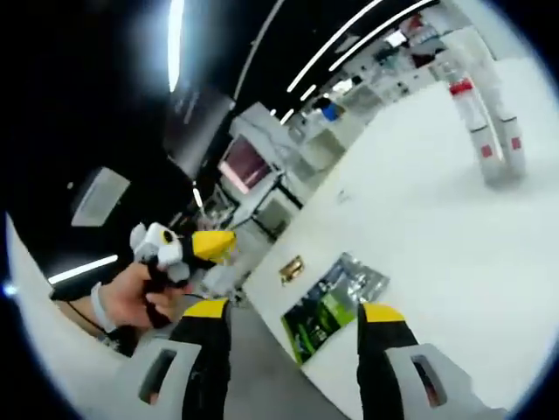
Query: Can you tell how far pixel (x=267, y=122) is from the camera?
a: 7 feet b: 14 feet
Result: b
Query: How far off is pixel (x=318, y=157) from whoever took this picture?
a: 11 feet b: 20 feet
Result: a
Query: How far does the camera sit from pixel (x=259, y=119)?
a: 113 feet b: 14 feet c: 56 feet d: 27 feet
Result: b
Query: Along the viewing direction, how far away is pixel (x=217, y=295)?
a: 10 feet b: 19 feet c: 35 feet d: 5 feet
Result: d
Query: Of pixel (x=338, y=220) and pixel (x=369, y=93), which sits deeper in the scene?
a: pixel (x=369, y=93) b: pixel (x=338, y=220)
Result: a
